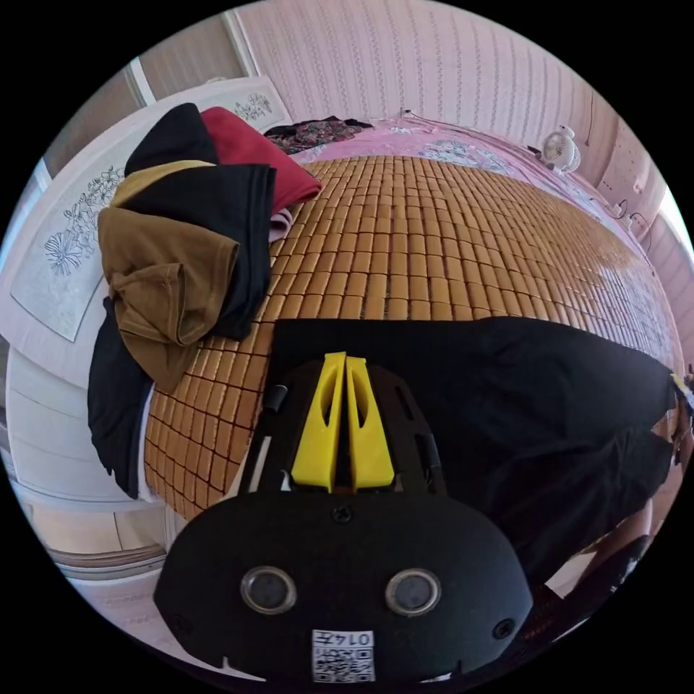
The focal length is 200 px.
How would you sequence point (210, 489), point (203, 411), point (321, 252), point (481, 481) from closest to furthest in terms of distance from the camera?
point (481, 481)
point (210, 489)
point (203, 411)
point (321, 252)

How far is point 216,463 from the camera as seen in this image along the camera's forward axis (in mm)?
178

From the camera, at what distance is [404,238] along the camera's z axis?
0.832 feet

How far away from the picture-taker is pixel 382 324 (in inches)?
8.00

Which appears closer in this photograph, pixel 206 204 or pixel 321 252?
pixel 206 204

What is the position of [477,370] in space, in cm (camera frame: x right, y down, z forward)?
(12.1, 1.7, 16.8)

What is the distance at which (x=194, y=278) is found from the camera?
0.176 m

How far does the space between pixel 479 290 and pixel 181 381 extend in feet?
1.347

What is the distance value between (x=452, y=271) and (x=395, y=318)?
0.106 meters

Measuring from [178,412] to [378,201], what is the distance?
0.459 metres

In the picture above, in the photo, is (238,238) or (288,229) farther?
(288,229)

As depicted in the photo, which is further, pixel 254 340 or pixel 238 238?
pixel 254 340

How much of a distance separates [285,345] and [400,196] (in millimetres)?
330

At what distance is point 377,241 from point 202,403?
315mm

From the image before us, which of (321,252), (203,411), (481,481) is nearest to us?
(481,481)

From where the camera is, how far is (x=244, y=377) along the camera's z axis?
0.211 m

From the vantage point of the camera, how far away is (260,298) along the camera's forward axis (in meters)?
0.227

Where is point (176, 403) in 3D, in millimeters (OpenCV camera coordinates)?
(-240, 71, 215)

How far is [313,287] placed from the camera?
23.9cm

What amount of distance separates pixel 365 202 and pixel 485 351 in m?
0.314

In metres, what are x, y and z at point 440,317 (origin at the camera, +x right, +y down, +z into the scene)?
(0.097, -0.037, 0.200)

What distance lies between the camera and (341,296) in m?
0.228

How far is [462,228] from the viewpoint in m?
0.252
